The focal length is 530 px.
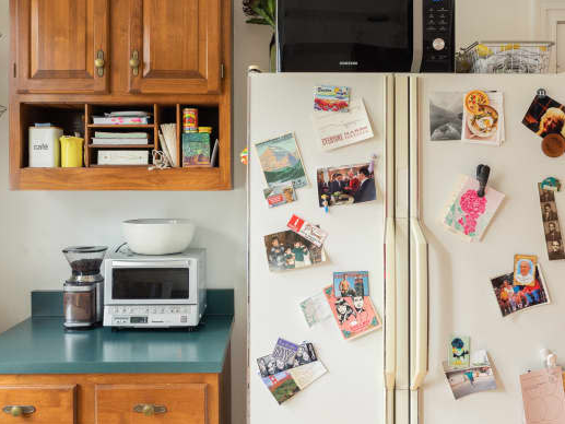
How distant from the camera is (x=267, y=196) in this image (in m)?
1.54

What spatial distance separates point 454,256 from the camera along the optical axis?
1547 mm

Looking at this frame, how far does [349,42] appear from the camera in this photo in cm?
165

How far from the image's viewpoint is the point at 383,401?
156 cm

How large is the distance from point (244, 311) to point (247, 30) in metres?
1.20

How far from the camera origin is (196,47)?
189cm

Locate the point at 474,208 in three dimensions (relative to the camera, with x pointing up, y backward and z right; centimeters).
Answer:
(1, -153, 55)

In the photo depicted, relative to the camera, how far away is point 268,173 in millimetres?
1536

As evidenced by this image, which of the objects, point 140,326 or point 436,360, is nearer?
point 436,360

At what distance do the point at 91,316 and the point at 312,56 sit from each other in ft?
4.17

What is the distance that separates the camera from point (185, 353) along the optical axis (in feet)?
5.73

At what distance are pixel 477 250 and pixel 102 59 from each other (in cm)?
141

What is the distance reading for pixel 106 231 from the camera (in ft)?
7.41

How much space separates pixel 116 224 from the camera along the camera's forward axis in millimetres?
2257

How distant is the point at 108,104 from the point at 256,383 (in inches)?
44.3

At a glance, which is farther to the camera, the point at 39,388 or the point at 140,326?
the point at 140,326

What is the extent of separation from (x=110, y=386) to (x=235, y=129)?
43.1 inches

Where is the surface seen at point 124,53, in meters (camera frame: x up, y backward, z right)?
(0.58, -1.90, -0.58)

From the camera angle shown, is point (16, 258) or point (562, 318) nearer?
point (562, 318)

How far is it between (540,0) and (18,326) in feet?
8.29

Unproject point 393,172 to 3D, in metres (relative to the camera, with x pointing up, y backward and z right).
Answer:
(0.12, -1.54, 0.32)
